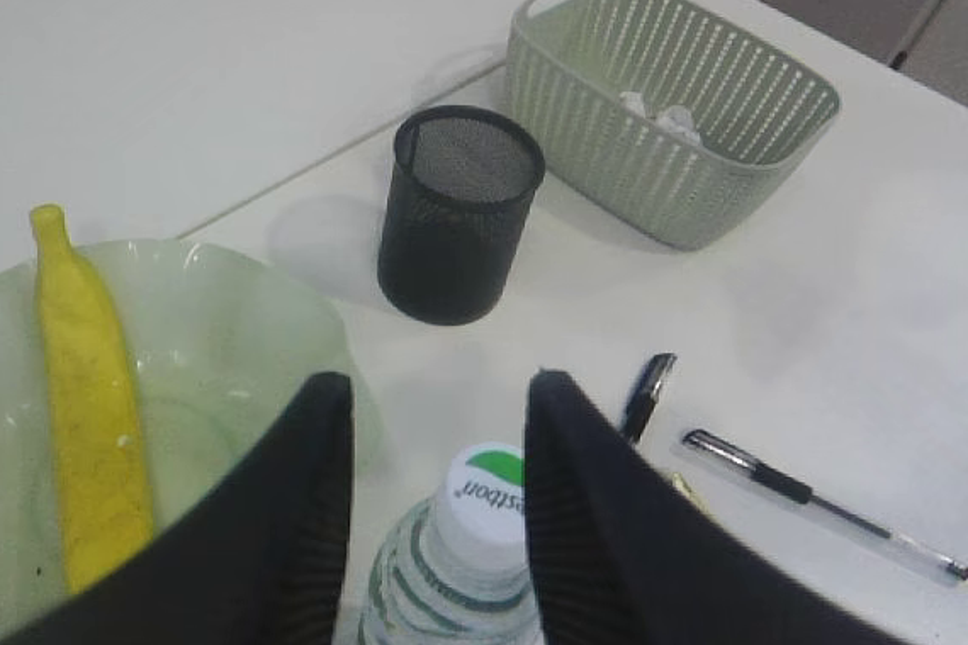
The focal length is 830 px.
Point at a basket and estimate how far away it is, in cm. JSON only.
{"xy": [625, 36], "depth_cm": 66.6}
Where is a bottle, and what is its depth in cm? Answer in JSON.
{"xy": [449, 584], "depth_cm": 24.3}
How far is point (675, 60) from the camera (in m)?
0.654
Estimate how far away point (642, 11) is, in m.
0.651
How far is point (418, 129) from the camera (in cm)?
47.4
